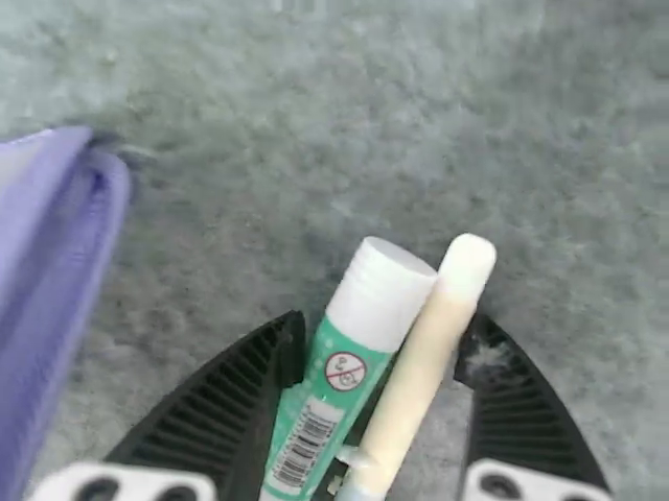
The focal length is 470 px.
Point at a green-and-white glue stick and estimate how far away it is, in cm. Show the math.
Location: (355, 346)
Edge pixels: (307, 362), (370, 395)
Size in pixels = sqrt((370 - 307)^2 + (395 - 362)^2) = 71 px
Real size ≈ 1.8 cm
Depth = focal length * real size / size in pixels = 470 * 1.8 / 71 = 11.9 cm
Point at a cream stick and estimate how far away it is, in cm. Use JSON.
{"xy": [434, 325], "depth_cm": 11.8}
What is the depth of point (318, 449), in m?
0.116
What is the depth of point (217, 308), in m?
0.134
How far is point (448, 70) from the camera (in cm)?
11.4
